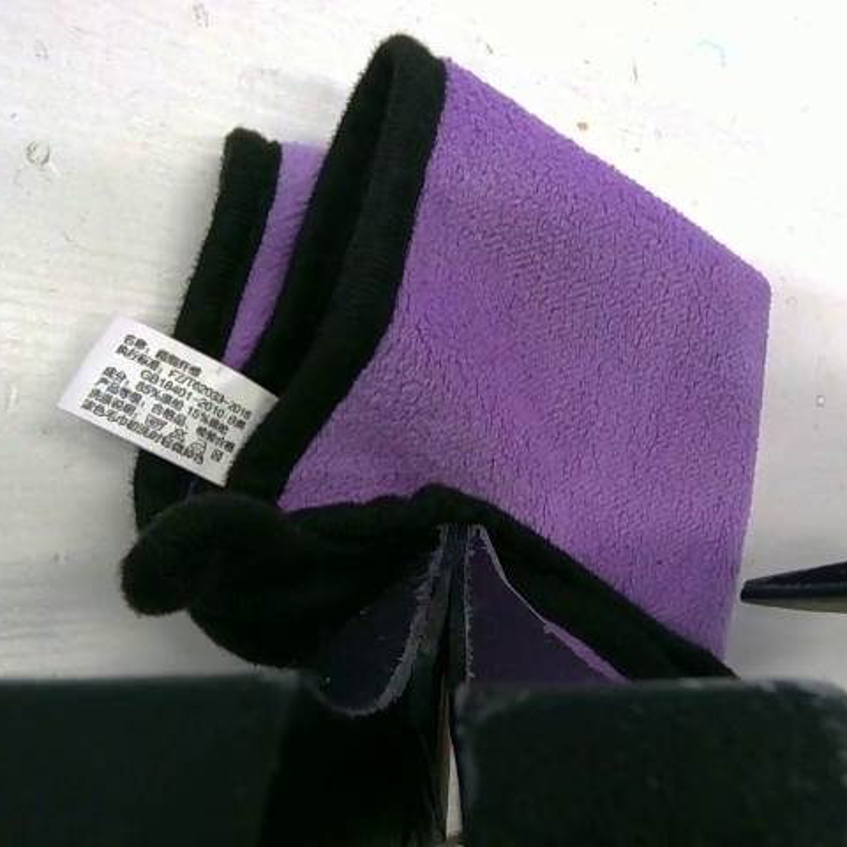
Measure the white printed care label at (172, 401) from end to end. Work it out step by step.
Physical span ≈ 3.3 cm
Edges: (86, 358), (245, 438)
Span in the image = √((245 - 86)² + (438 - 358)²) = 178 px
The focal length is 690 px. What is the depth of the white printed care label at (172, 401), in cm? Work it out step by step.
Depth = focal length × physical span / span in the image = 690 × 3.3 / 178 = 12.8 cm
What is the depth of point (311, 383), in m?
0.129
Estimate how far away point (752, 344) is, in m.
0.190
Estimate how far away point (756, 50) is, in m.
0.232
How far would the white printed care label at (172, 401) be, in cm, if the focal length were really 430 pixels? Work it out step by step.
Depth = focal length × physical span / span in the image = 430 × 3.3 / 178 = 8.0 cm
